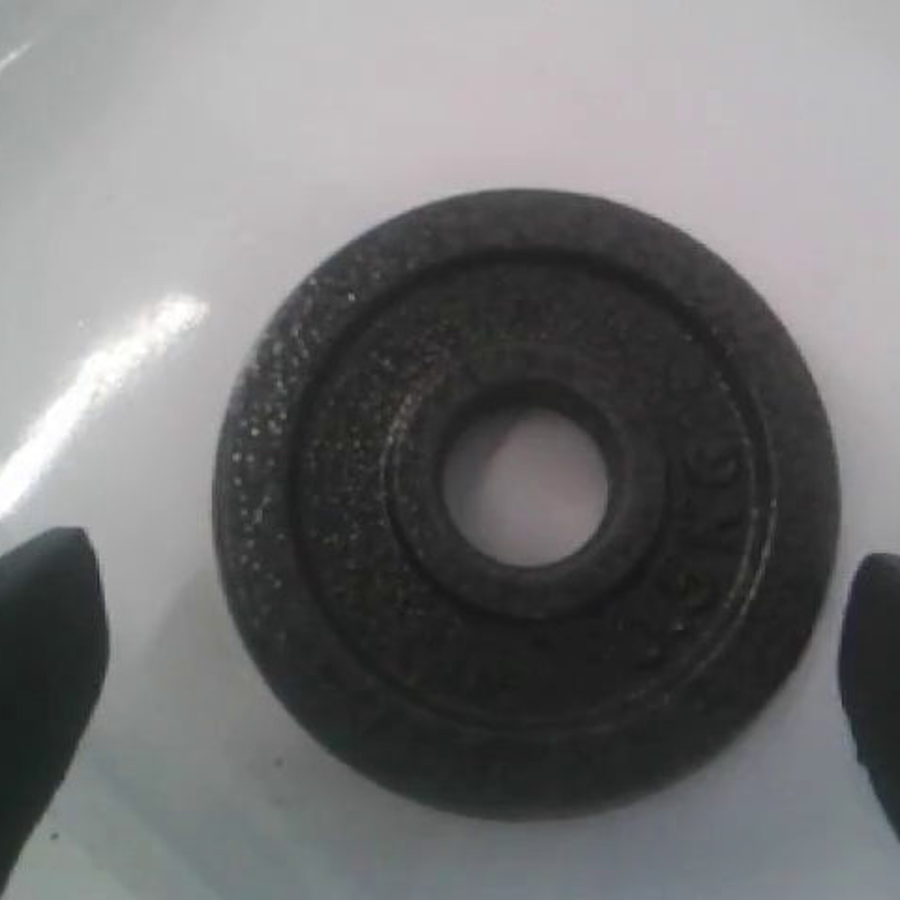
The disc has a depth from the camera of 0.129 m.
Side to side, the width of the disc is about 0.092 m.
